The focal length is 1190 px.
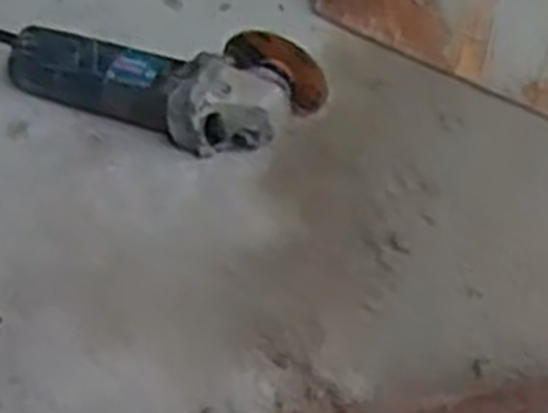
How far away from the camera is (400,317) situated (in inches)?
33.85

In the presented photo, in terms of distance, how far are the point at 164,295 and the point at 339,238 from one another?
14.4 centimetres

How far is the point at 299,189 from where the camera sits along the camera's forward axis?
3.153 feet

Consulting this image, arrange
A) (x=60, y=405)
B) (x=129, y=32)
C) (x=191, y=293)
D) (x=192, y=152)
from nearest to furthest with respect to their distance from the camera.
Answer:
(x=60, y=405), (x=191, y=293), (x=192, y=152), (x=129, y=32)

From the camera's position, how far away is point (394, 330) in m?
0.855

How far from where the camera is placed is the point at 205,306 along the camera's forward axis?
2.910 feet

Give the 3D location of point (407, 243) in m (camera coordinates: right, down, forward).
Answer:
(0.102, 0.028, 0.921)

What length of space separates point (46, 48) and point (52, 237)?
7.68 inches

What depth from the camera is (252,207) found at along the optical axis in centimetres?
94.9

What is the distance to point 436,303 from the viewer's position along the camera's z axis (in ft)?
2.848

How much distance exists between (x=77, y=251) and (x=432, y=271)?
0.268 m

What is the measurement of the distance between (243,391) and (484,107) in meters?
0.355

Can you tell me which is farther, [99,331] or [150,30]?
[150,30]

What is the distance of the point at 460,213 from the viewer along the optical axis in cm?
92.4

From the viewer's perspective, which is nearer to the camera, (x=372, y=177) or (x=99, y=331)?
(x=99, y=331)

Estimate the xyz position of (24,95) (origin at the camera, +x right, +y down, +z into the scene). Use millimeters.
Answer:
(-220, -97, 1034)

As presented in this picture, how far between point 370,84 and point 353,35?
0.222 ft

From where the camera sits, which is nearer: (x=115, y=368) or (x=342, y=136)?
(x=115, y=368)

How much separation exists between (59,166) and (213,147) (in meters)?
0.129

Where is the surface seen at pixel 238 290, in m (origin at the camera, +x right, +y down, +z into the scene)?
(-0.027, 0.063, 0.899)

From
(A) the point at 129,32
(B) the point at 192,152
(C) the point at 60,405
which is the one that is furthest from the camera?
(A) the point at 129,32

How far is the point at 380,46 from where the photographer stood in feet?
3.543

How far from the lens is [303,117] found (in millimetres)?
1002
